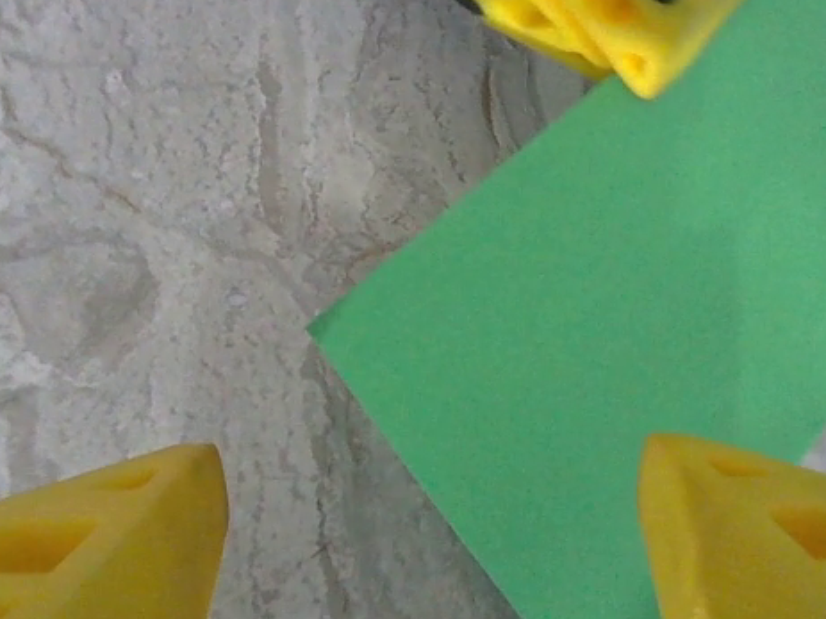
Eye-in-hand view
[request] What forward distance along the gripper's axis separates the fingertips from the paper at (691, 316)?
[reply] 4.9 cm.
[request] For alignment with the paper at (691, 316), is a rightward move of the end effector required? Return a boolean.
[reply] True
